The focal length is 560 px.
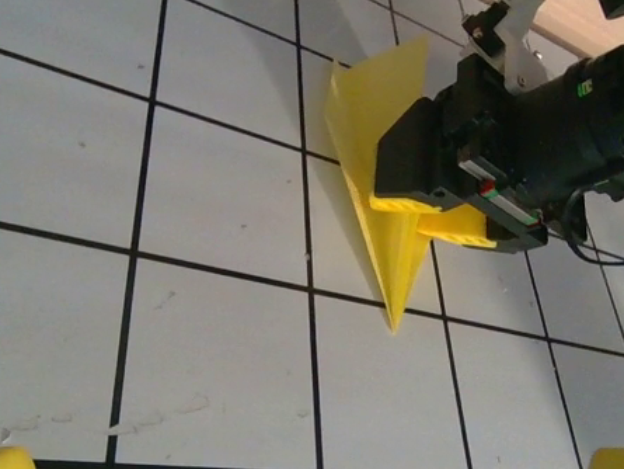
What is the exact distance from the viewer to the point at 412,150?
0.964ft

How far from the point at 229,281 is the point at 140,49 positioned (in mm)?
154

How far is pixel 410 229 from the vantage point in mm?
347

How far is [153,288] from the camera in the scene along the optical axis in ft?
0.868

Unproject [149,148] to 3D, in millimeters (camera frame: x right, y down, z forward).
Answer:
(-89, -47, 304)

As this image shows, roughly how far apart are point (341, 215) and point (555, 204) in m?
0.128

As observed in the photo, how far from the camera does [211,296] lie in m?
0.279

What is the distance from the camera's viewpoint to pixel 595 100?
242mm

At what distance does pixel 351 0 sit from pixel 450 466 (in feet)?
1.240

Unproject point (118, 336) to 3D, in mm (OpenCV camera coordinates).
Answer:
(-87, 46, 245)

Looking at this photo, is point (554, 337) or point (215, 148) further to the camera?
point (554, 337)

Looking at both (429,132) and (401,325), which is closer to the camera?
(429,132)

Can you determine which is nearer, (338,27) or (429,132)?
(429,132)

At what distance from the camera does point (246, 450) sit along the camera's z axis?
24.8 cm

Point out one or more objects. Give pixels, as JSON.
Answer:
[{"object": "narrow yellow paper plane", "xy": [372, 157]}]

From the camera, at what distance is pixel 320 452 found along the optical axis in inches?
10.50

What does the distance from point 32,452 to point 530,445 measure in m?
0.285

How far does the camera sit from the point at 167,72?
33.8cm
